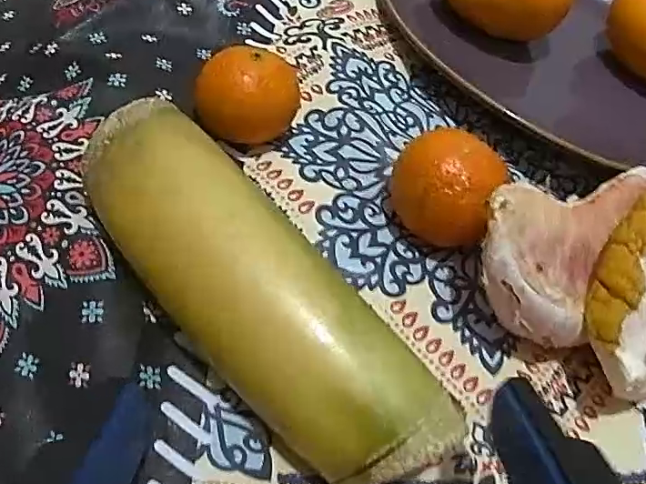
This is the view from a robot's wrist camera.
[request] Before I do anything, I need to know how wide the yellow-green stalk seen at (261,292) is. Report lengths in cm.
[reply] A grasp on the yellow-green stalk seen at (261,292) requires a jaw opening of about 3.7 centimetres.
